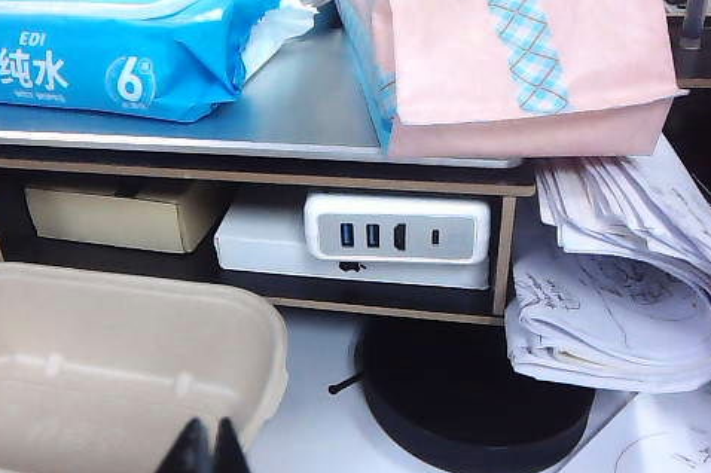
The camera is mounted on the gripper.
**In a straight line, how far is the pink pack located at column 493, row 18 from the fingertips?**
0.200 meters.

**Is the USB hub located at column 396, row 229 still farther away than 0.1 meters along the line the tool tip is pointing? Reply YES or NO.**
YES.

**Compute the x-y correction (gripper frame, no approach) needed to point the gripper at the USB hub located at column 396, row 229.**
It's 0.056 meters to the right and 0.093 meters down in the gripper's frame.

